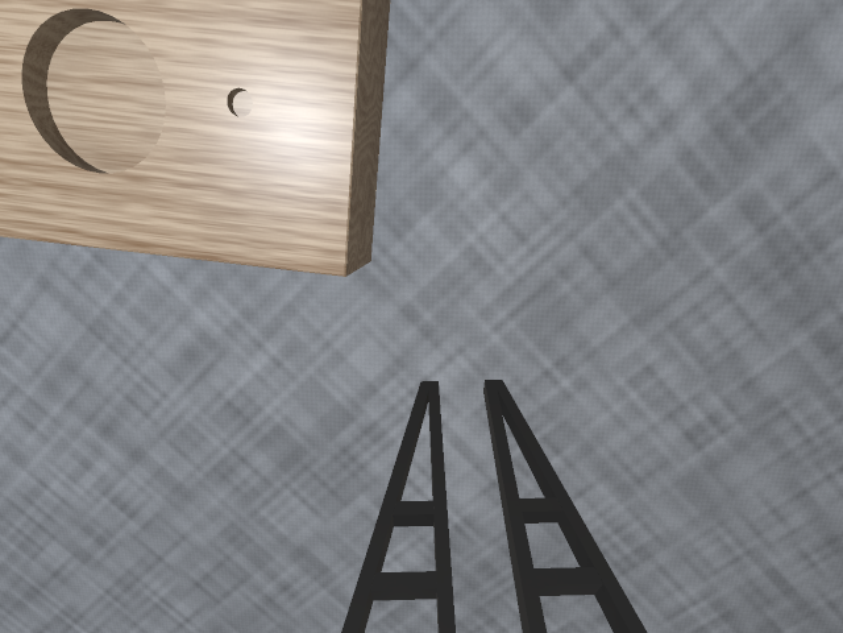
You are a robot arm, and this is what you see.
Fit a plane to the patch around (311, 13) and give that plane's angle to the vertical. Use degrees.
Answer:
90°
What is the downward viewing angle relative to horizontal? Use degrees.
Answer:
75°
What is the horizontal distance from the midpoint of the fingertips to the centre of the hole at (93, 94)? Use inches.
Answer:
5.2 inches
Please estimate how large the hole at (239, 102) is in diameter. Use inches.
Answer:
0.3 inches
